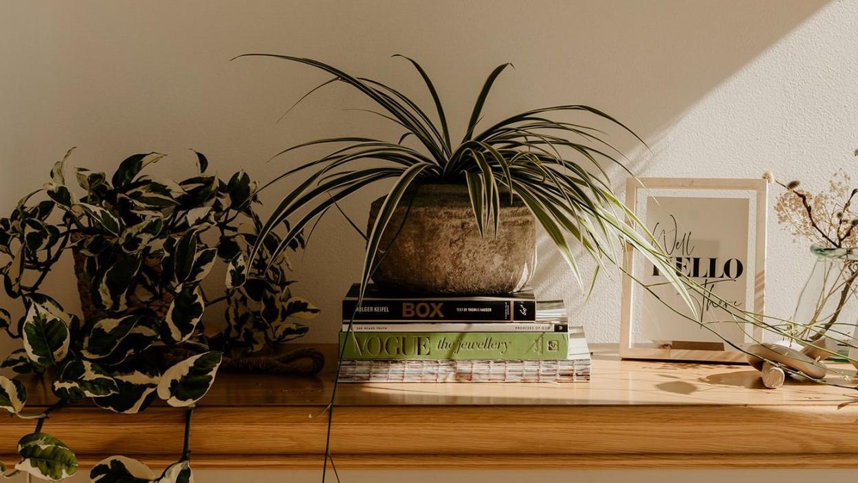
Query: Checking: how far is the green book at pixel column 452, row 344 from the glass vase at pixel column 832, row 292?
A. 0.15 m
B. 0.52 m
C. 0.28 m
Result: B. 0.52 m
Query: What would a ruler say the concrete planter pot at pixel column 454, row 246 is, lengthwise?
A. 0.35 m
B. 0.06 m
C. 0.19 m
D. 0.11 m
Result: C. 0.19 m
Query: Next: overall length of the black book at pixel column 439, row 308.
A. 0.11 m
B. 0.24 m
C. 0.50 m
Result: B. 0.24 m
